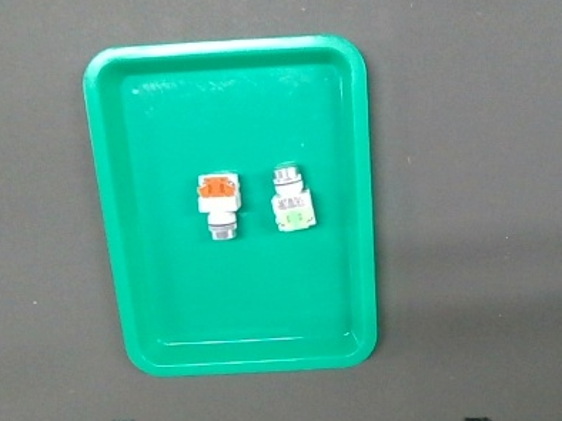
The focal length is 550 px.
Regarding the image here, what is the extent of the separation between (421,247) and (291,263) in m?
0.137

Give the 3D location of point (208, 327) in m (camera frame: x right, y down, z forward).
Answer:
(-0.078, 0.128, 0.606)

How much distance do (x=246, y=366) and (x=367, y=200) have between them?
219 millimetres

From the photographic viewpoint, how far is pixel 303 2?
53.5 centimetres

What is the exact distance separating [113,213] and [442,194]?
331 mm

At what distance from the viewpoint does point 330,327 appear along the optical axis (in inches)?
23.30

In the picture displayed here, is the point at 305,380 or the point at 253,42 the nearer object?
the point at 253,42

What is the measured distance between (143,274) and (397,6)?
0.370 meters

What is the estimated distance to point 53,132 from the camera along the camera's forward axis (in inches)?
22.91

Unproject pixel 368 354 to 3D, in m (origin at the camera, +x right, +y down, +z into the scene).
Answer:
(0.092, 0.152, 0.568)

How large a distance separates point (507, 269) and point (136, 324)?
394 millimetres

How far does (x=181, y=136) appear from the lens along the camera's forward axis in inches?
22.42

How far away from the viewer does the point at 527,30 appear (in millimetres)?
519

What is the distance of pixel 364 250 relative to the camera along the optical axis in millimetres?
545

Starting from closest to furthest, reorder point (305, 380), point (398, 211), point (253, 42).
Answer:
point (253, 42)
point (398, 211)
point (305, 380)

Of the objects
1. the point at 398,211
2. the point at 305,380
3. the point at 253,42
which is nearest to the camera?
the point at 253,42

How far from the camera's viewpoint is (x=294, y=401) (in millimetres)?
615

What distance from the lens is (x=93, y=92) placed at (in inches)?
21.37

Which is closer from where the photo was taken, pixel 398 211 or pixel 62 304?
pixel 398 211

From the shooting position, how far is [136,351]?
0.588 m

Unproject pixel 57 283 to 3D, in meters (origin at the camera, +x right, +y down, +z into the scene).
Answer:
(-0.237, 0.079, 0.613)

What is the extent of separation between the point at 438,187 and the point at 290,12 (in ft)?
0.734

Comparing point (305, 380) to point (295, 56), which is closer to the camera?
point (295, 56)
